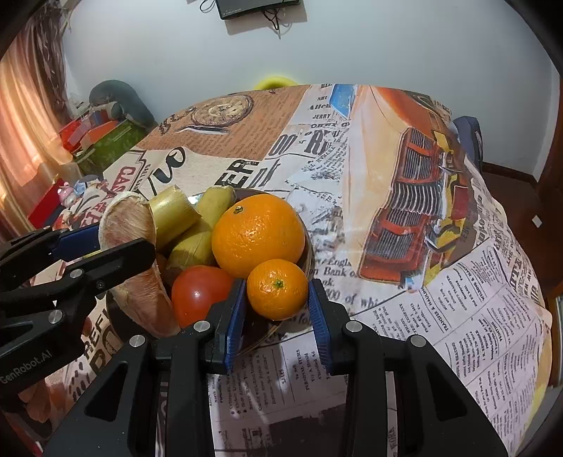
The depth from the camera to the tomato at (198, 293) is 12 cm.
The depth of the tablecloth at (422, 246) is 15 cm.
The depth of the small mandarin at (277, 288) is 11 cm.
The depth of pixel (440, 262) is 13 cm.
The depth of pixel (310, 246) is 17 cm.
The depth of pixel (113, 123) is 100 cm.
